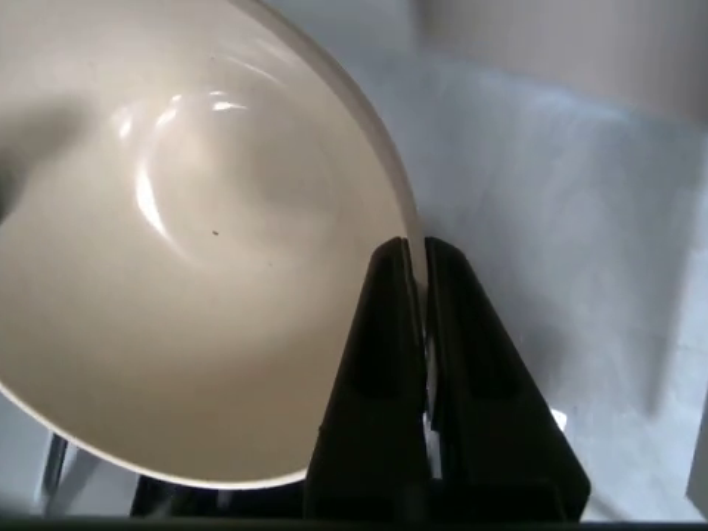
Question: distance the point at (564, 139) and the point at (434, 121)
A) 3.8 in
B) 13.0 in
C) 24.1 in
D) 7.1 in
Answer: D

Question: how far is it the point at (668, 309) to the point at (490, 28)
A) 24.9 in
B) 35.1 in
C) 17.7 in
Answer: C

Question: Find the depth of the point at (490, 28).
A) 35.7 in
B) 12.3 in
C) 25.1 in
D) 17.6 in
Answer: C

